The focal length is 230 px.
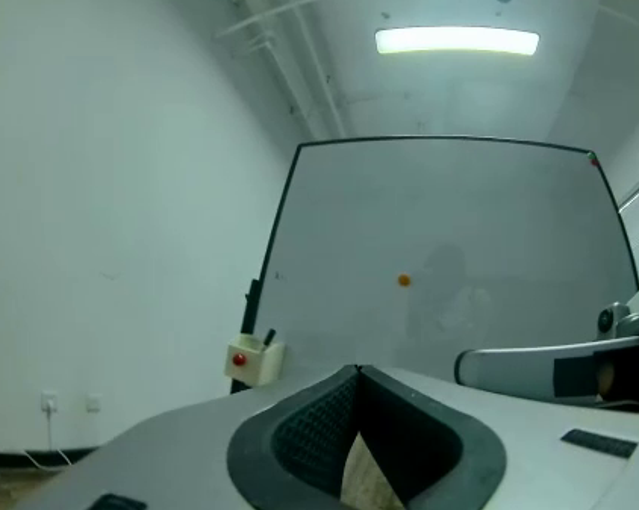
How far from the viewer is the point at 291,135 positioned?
295.9cm

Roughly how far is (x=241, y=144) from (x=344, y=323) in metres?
2.193

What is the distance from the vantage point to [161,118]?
1380 millimetres

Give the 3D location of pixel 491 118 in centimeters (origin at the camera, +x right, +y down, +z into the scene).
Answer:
(232.4, -194.6, 235.8)

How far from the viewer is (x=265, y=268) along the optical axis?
0.794 meters

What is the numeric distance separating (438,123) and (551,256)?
306.6 cm

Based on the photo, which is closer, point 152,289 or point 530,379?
point 530,379

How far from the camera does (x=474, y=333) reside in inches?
20.13

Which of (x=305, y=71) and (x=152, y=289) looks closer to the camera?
(x=152, y=289)

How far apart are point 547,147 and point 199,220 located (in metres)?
2.273

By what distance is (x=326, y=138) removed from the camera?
121.97 inches

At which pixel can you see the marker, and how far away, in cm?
[268,338], 57.9 cm

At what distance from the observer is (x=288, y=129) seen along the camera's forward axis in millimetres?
2883

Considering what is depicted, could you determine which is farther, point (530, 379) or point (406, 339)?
point (406, 339)

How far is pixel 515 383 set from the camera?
8.3 cm

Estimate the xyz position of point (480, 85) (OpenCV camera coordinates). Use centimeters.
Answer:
(194.3, -218.1, 204.0)

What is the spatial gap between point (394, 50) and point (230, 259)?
235.9 centimetres

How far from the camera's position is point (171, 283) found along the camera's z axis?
1.609m
